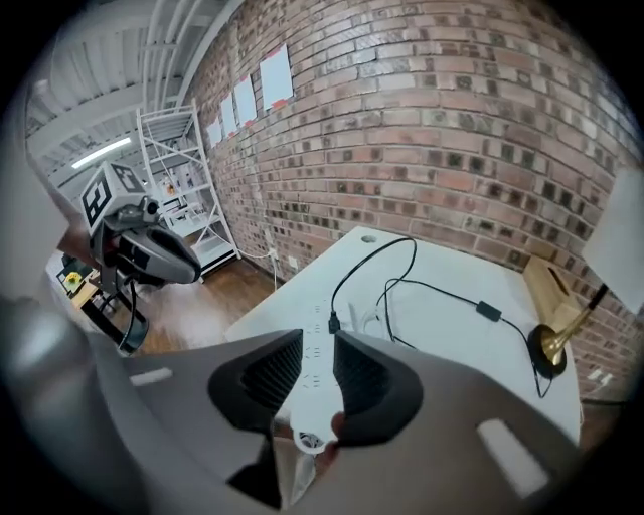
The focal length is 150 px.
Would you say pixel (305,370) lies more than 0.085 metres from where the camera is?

yep

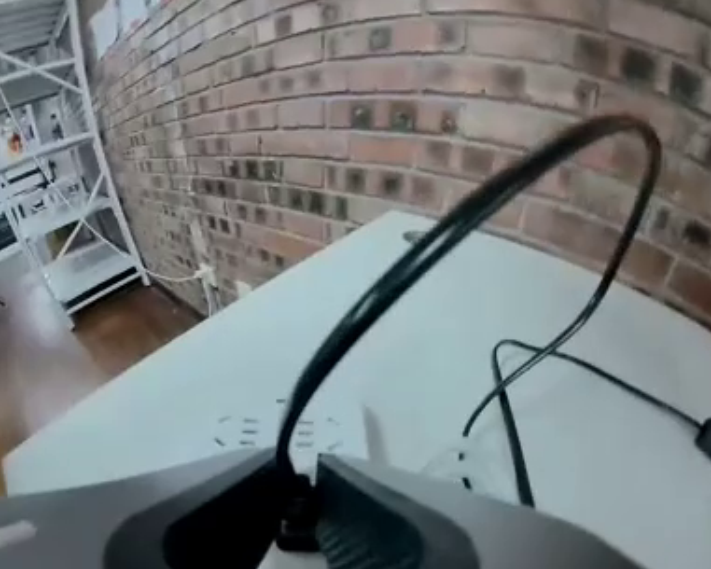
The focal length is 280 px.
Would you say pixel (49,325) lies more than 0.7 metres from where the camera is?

yep

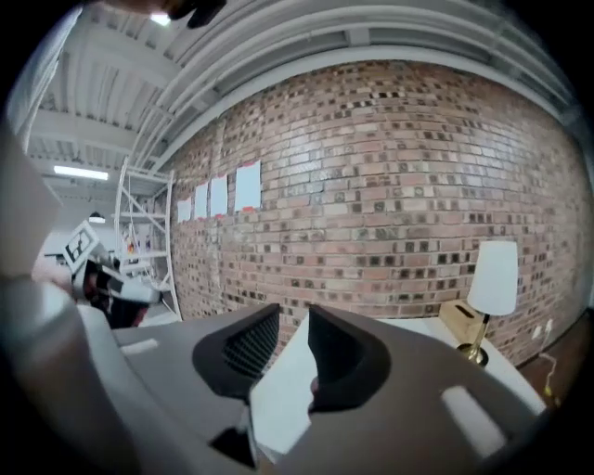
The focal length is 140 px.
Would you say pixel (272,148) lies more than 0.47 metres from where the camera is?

yep

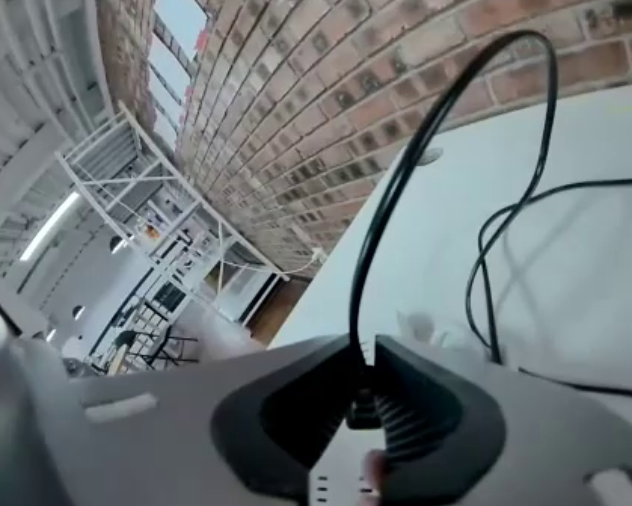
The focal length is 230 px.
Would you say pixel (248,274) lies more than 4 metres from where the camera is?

nope

